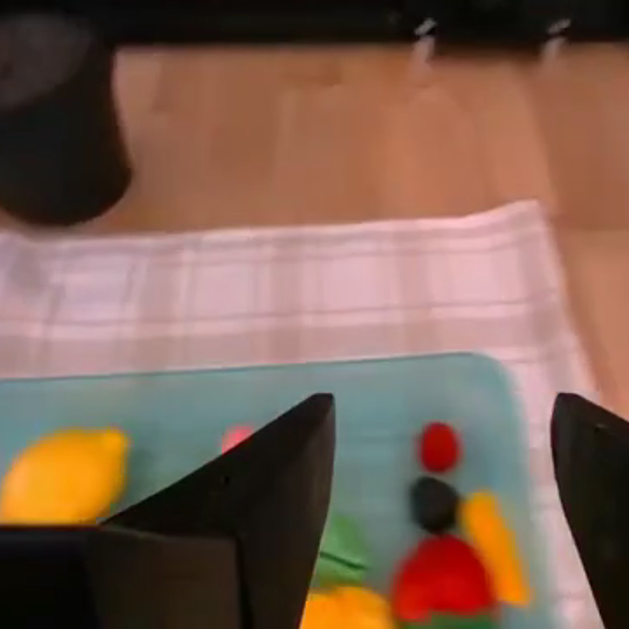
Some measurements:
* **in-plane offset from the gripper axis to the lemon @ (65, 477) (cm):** 15.0 to the left; 8.8 down
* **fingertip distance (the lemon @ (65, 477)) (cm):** 20.3
